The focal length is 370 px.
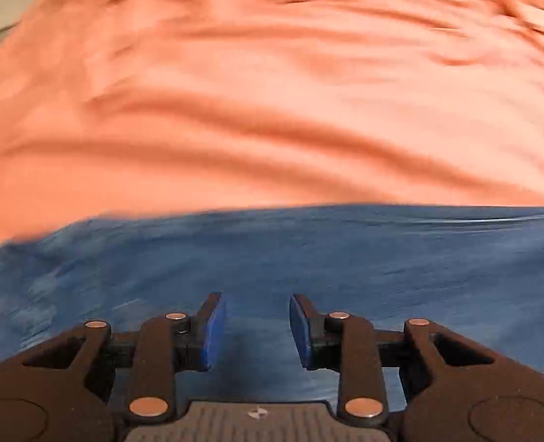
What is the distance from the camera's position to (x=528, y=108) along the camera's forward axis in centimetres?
42.5

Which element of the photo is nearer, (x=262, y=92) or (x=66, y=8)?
(x=262, y=92)

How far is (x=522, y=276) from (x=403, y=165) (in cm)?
16.4

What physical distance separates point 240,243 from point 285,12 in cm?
40.7

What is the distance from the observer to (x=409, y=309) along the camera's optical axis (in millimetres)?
233

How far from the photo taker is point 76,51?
1.418ft

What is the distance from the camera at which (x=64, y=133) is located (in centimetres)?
32.2

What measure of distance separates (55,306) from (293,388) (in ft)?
0.57

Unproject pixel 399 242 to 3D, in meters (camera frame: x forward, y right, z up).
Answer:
(0.265, 0.097, -0.017)

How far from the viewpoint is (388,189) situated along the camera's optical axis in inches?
12.86

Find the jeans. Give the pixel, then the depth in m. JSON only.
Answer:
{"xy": [305, 273], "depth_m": 0.243}

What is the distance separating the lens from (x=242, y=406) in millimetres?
62

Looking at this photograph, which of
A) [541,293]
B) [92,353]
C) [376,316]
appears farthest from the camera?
[541,293]

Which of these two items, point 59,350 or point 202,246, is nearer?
point 59,350

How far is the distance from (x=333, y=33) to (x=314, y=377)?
1.476ft

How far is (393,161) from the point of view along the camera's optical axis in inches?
13.67

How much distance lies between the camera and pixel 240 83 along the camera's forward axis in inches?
15.19

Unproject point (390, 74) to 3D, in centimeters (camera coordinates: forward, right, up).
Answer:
(43.0, 15.6, 18.9)
